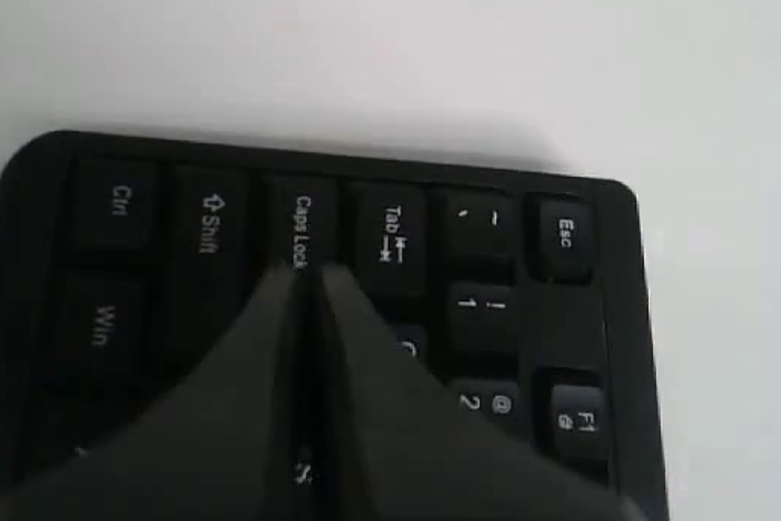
Question for the scene: gripper goes 13 millimeters ahead in its facing direction — is the keyboard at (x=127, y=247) still beyond it?
[A] Yes
[B] No
A

From the wrist camera, does the keyboard show up left or right of the gripper?
[A] right
[B] left
B

Looking at the wrist camera feed, what's the up/down separation between the keyboard and the gripper's pointing line?
4 millimeters up

